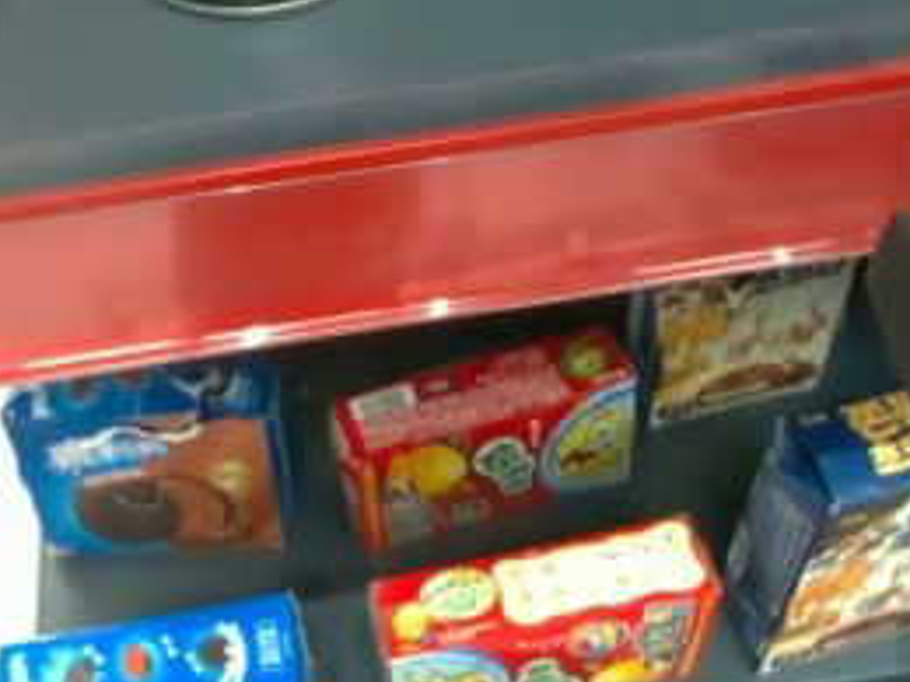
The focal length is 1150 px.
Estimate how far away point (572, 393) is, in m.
0.56
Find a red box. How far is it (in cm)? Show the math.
Location: (533, 627)
Edges: (387, 660), (719, 589)
Size in the image = √((719 − 387)² + (660 − 589)²) = 340 px
Actual size ≈ 14.6 cm
Depth = focal length × actual size ÷ size in the image = 1150 × 14.6 ÷ 340 = 49.4 cm
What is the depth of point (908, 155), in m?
0.23
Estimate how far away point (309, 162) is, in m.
0.22
